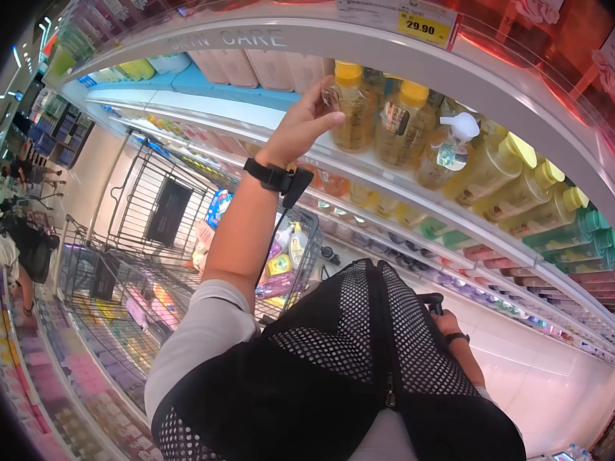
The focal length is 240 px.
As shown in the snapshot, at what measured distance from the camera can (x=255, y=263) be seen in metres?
0.361

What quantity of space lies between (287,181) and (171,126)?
767mm

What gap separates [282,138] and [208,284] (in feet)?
0.738

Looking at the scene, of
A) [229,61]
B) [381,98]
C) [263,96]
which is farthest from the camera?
[263,96]

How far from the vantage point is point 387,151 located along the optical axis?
1.199ft

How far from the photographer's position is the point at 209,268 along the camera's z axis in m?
0.341

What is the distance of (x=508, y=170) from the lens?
21.5 cm

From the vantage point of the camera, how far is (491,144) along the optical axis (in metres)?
0.216

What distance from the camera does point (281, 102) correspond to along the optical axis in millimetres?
439

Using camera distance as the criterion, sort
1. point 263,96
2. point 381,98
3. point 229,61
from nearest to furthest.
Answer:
point 381,98
point 229,61
point 263,96

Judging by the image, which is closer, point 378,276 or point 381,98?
point 381,98

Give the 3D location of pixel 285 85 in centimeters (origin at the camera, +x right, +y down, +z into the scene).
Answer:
(-4.9, -28.7, 40.3)

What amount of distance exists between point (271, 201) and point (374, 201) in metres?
0.347

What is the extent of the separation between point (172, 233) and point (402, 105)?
0.958 metres

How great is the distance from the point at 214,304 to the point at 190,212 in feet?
2.724

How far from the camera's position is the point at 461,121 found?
216 mm

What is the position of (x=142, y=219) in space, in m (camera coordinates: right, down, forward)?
(-0.652, -0.045, 0.760)

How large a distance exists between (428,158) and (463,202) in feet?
0.339

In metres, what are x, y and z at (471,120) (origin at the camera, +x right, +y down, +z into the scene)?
(0.197, -0.135, 0.212)

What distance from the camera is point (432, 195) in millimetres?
372

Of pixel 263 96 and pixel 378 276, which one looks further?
pixel 263 96

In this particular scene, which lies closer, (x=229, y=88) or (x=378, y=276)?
(x=378, y=276)

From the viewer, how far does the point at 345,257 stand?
1.318m
